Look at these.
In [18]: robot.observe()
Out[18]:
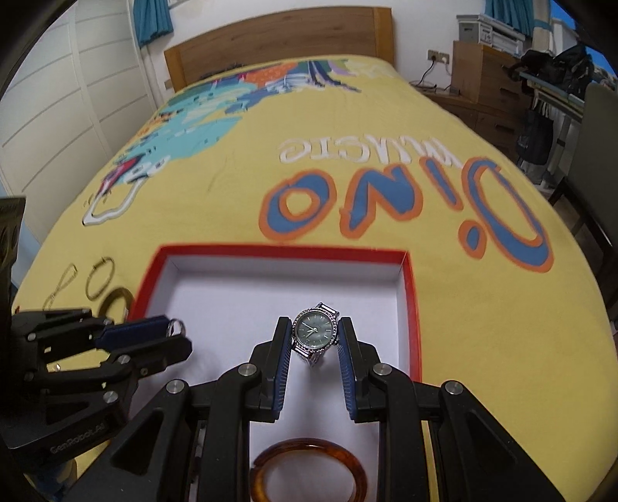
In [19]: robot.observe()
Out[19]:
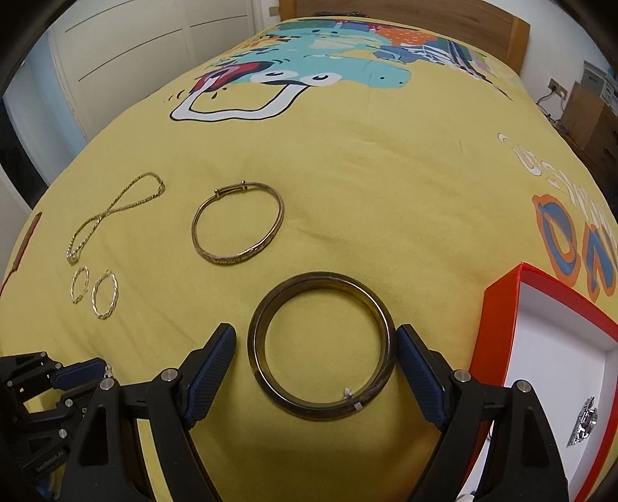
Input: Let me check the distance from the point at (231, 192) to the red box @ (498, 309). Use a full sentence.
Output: The distance separating the point at (231, 192) and the red box @ (498, 309) is roughly 19.3 centimetres.
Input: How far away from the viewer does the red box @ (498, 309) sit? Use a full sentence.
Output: The red box @ (498, 309) appears at a camera distance of 9.5 centimetres.
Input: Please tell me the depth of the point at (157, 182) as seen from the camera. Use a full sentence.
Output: Looking through the camera, the point at (157, 182) is about 19.0 centimetres away.
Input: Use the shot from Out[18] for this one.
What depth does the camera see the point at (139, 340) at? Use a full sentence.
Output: The distance from the camera to the point at (139, 340) is 11.8 centimetres.
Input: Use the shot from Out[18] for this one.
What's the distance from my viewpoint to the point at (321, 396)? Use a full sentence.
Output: Measured from the camera, the point at (321, 396) is 14.1 centimetres away.
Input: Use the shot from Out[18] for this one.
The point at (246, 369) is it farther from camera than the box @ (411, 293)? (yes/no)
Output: no
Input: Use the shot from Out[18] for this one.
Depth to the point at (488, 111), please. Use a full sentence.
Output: The z-distance from the camera to the point at (488, 111) is 92.9 centimetres.
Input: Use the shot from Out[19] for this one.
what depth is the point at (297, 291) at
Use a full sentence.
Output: Relative to the camera, the point at (297, 291) sits at a depth of 12.8 centimetres.
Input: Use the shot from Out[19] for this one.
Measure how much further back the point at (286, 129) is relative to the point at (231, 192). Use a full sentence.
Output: The extra depth of the point at (286, 129) over the point at (231, 192) is 3.7 centimetres.
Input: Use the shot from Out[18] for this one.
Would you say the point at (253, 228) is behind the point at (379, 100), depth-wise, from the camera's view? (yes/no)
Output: no
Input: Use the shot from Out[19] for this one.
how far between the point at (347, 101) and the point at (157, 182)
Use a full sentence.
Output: The direct distance between the point at (347, 101) and the point at (157, 182) works out to 23.1 centimetres.
